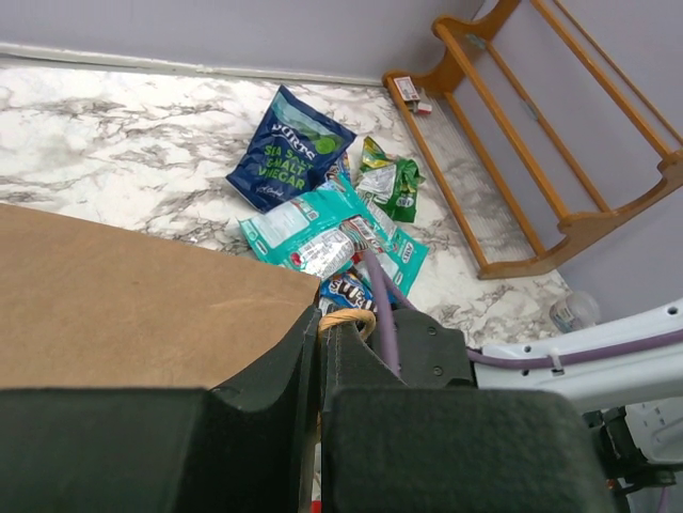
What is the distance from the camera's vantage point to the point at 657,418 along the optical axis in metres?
0.433

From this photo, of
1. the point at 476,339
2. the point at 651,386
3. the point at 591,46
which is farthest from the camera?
the point at 591,46

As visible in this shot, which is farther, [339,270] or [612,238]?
[612,238]

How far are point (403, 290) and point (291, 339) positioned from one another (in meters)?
0.502

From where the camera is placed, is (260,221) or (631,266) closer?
(260,221)

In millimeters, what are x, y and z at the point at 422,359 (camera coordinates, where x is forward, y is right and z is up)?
(255, 47, -59)

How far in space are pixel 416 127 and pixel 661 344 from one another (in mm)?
643

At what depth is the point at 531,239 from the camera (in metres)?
0.785

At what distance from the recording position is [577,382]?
278 mm

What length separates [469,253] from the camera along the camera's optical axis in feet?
2.354

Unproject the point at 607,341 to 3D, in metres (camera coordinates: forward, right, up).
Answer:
(0.276, 0.175, -0.053)

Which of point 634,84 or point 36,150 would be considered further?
point 634,84

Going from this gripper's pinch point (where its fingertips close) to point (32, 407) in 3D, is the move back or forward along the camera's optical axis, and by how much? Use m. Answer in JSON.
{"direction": "back", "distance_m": 0.117}

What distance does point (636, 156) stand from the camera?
65.6 cm

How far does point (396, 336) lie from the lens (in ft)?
0.847

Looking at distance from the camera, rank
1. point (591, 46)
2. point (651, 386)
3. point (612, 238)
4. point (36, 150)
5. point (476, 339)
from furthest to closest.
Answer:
point (612, 238)
point (591, 46)
point (476, 339)
point (36, 150)
point (651, 386)

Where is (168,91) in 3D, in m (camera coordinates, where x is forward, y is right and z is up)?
(0.622, -0.266, 0.255)

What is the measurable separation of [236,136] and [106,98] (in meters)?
0.178

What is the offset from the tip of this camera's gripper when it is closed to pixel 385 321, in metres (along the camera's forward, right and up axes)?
(0.104, 0.032, -0.017)

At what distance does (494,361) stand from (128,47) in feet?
2.185

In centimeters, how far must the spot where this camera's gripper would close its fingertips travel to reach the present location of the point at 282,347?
4.9

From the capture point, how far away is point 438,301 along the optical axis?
625mm

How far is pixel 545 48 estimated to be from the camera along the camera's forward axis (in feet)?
2.484

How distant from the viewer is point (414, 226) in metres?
0.695

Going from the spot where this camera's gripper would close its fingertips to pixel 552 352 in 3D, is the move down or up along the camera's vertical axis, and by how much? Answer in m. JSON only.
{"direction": "down", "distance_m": 0.045}

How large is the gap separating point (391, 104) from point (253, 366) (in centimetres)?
87.1

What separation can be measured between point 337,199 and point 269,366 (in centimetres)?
49.2
